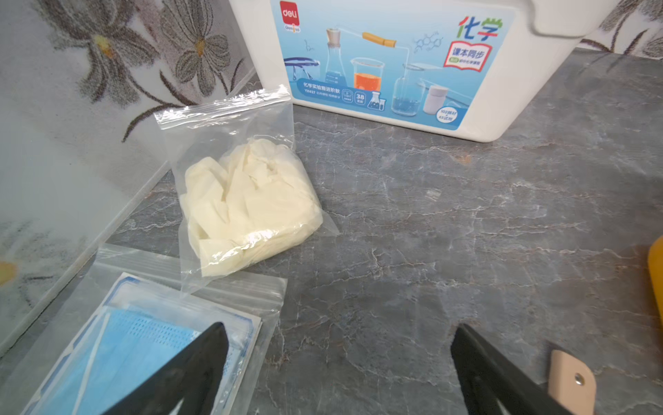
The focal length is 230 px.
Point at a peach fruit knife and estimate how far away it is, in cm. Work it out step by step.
Location: (570, 381)
Edges: (548, 380), (596, 384)
Apparent span = √((596 - 548)² + (384 - 380)²) = 48 px
Physical span ≈ 2.8 cm
Distance from the camera = focal length × physical span / apparent span = 230 × 2.8 / 48 = 13.4 cm
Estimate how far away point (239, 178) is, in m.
0.187
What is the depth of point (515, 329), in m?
0.160
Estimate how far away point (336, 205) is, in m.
0.212
